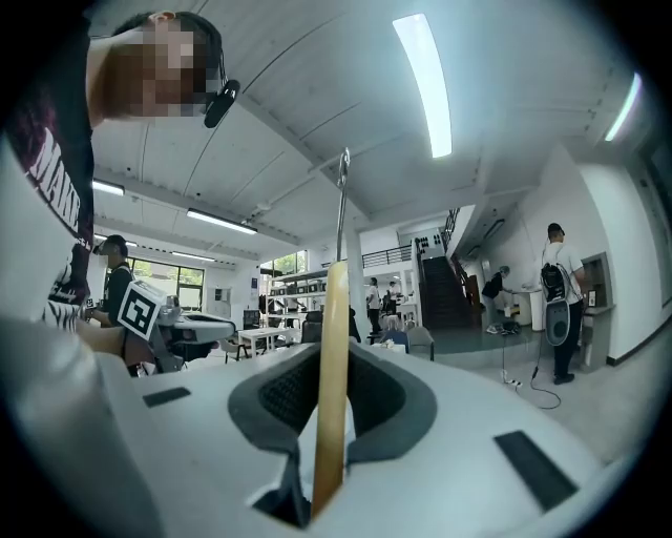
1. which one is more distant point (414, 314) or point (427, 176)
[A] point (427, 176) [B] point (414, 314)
[B] point (414, 314)
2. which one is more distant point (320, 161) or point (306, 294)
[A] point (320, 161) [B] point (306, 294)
[B] point (306, 294)
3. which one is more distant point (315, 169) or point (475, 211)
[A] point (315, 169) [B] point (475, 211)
[B] point (475, 211)
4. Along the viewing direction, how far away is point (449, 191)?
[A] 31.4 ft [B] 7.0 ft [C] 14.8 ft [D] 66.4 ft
[B] 7.0 ft
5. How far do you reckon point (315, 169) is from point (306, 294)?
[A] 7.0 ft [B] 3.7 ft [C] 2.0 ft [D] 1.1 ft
[A] 7.0 ft
